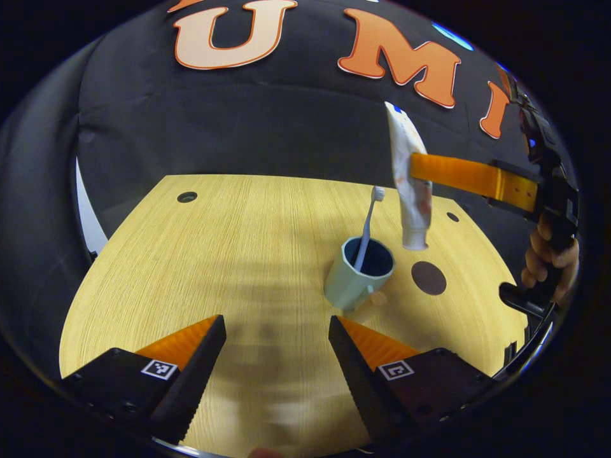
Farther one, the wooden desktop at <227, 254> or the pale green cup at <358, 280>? wooden desktop
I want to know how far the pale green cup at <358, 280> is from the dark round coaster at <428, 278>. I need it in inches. 10
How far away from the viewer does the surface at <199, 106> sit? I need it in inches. 15
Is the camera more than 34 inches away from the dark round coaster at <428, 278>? no
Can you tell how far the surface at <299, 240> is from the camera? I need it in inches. 17
